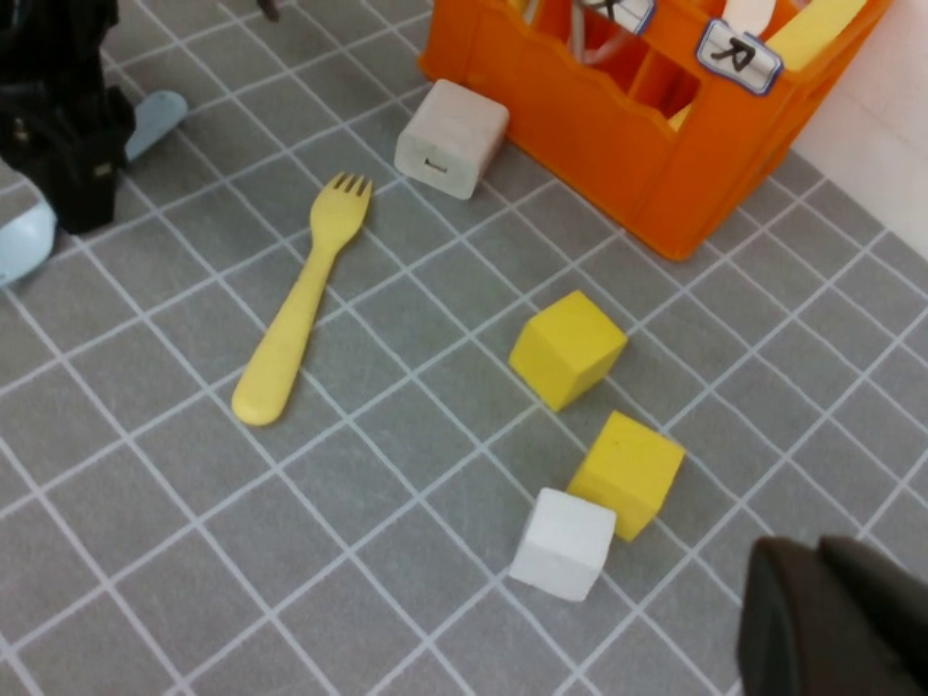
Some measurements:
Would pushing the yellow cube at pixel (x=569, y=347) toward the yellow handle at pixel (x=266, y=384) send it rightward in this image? no
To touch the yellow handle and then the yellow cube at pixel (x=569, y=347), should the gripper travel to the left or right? right
